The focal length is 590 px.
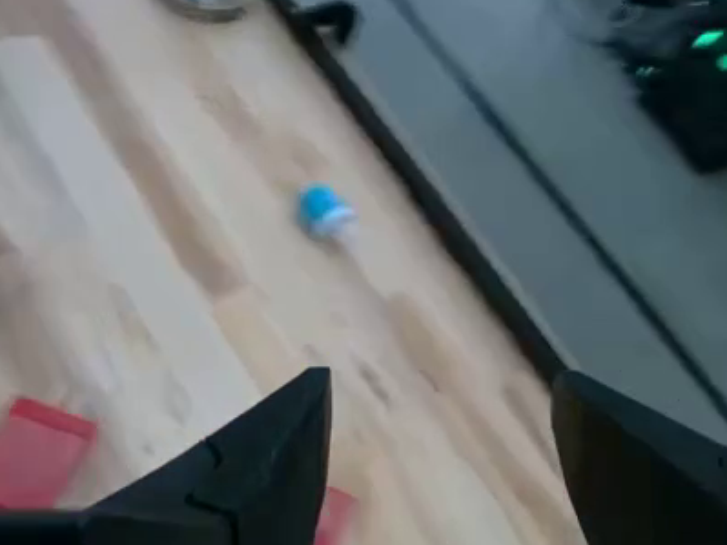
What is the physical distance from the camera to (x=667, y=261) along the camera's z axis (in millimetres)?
2309

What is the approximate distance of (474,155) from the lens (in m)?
2.198

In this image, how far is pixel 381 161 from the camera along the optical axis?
22.68 inches

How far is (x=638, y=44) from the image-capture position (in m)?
2.902

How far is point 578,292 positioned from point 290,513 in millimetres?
2102

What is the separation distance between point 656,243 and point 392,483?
227.6 centimetres

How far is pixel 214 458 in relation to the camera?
69 mm

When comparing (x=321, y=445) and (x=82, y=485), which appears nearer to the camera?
(x=321, y=445)

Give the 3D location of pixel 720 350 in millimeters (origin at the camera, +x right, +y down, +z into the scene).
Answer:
(1362, 298, 2165)

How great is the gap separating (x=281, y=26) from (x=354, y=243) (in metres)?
0.264

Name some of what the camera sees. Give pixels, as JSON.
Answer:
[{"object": "red block", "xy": [325, 527]}]

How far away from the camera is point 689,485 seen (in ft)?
0.206

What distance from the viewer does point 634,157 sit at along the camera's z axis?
2.606 metres

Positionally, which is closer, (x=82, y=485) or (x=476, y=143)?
(x=82, y=485)

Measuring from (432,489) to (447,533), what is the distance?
0.103 feet

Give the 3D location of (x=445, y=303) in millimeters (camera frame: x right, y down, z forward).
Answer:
(73, 28, 517)

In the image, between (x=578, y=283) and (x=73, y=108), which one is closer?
(x=73, y=108)

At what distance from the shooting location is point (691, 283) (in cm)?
230.5
